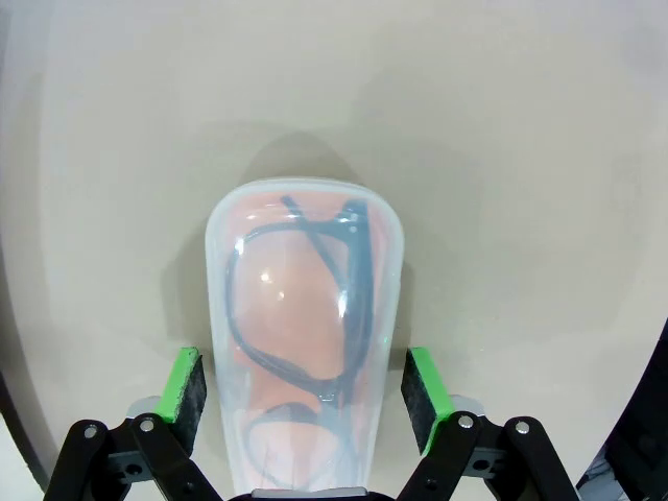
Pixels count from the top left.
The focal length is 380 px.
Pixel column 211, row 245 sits 12.7 centimetres from the camera.
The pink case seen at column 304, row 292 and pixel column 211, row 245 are 3.6 centimetres apart.
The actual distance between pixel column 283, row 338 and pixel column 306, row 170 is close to 6.0 centimetres.
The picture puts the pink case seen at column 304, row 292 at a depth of 13.1 centimetres.
